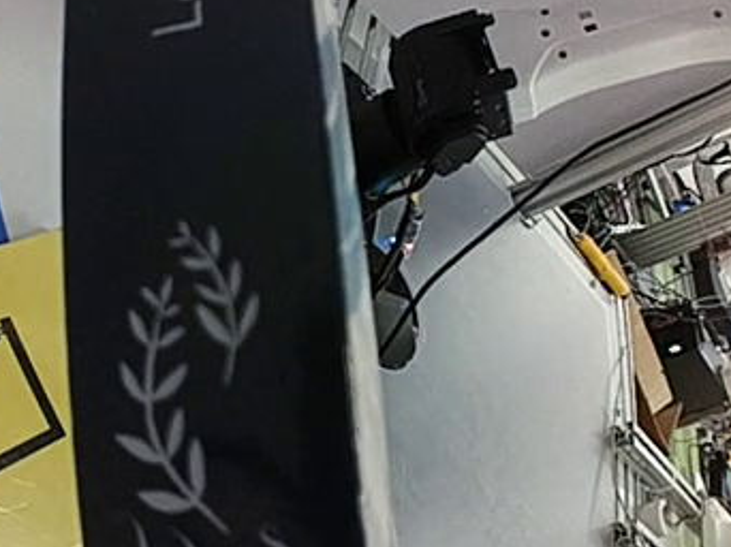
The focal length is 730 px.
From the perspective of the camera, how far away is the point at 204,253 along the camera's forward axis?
62mm

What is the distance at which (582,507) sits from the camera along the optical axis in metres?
0.678

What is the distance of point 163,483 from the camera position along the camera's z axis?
0.192 ft

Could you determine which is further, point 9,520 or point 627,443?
point 627,443

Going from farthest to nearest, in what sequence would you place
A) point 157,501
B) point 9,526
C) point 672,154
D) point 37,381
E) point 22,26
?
point 672,154 → point 22,26 → point 37,381 → point 9,526 → point 157,501

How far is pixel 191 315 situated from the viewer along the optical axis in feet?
0.202

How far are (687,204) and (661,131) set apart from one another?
3.235 meters

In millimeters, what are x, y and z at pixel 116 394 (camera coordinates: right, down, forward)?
(-22, 11, 61)

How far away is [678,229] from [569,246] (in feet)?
7.875

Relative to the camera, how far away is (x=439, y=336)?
57.8 centimetres

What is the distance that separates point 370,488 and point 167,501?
1.7cm

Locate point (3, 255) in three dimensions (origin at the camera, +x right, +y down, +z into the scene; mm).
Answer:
(-167, -9, 308)

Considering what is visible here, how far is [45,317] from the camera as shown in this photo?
1.034ft

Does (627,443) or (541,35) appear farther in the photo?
(627,443)

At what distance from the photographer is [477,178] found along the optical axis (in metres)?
0.731

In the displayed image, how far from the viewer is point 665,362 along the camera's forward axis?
2.525 metres

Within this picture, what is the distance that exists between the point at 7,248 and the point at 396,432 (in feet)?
0.952

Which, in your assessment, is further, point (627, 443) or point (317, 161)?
point (627, 443)

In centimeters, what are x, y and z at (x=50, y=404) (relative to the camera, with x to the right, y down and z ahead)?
(-14.0, 5.9, 30.1)

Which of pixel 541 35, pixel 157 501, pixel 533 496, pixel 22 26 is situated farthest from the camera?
pixel 533 496

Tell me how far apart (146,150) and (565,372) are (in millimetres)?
725

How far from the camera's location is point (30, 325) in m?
0.308

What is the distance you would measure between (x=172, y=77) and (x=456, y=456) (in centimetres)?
51.0
